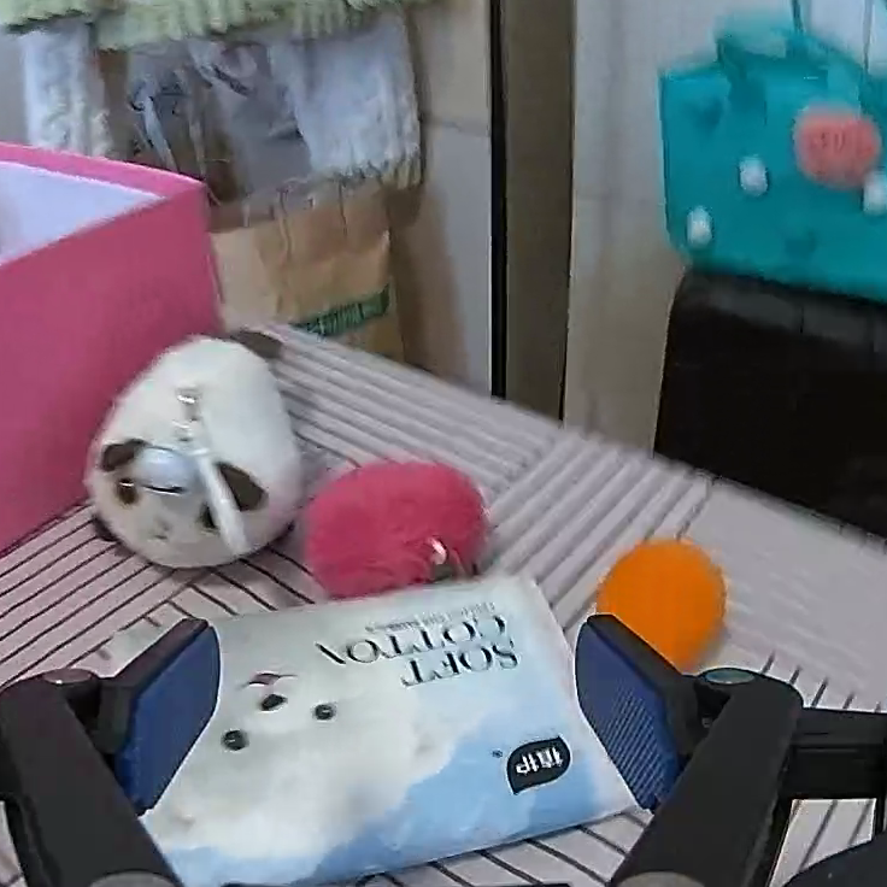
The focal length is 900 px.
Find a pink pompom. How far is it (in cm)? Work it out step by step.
Pixel: (393, 520)
Opposite edges: (302, 542), (485, 506)
Size in pixels = √((485 - 302)² + (542 - 506)²) = 187 px
True size ≈ 5.9 cm
Distance from the camera = focal length × true size / size in pixels = 900 × 5.9 / 187 = 28.4 cm
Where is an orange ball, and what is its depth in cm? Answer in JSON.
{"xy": [661, 599], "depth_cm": 24.6}
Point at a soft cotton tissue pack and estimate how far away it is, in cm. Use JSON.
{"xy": [379, 742], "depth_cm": 22.0}
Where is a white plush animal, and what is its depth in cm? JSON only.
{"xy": [195, 465], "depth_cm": 26.7}
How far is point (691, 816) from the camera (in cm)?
7.1
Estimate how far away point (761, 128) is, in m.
0.71
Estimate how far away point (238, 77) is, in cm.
132.9
